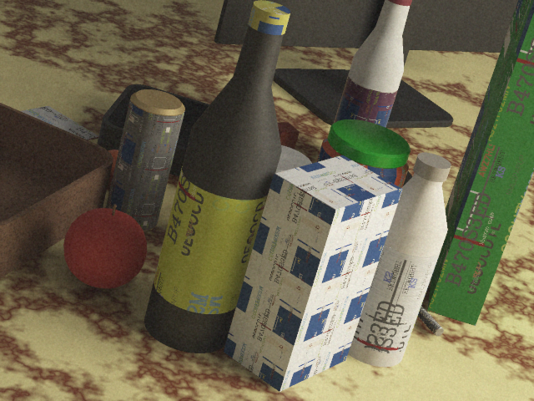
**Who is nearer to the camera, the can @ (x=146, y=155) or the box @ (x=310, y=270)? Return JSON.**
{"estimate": "box"}

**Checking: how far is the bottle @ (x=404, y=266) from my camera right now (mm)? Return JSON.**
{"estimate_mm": 1120}

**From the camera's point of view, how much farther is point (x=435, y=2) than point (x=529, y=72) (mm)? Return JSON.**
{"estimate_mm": 582}

